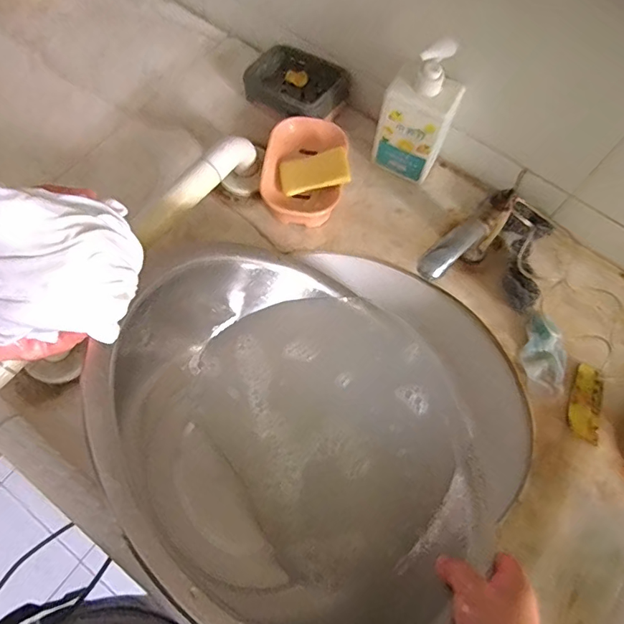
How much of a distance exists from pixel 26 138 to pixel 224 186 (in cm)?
27.7

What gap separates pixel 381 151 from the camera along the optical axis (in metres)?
0.60

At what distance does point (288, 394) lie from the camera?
1.522 ft

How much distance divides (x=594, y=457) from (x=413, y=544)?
0.802 feet

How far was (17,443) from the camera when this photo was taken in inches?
16.51

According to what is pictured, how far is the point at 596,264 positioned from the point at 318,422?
422 millimetres

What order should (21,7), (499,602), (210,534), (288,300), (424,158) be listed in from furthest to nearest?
1. (21,7)
2. (424,158)
3. (288,300)
4. (210,534)
5. (499,602)

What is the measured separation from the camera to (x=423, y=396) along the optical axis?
0.48 metres

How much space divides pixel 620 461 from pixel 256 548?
16.00 inches

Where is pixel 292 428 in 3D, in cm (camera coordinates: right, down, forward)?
(-1.8, 11.2, 45.0)

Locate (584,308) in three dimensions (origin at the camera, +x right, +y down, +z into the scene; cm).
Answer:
(33.5, -0.4, 57.4)

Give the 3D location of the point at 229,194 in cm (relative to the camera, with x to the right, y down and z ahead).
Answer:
(-10.8, -15.3, 61.0)

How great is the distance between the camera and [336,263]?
0.59 m

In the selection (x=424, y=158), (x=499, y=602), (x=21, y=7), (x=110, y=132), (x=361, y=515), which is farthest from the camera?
(x=21, y=7)

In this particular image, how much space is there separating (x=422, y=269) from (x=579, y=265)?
26.0 centimetres

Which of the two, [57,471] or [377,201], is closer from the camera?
[57,471]

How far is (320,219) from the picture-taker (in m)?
0.60

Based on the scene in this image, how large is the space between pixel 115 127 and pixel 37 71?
143 mm

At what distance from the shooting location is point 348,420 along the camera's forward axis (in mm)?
466

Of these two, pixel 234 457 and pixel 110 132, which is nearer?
pixel 234 457

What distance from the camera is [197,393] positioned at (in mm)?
461

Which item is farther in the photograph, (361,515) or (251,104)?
(251,104)

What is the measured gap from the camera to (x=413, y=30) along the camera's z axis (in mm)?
650
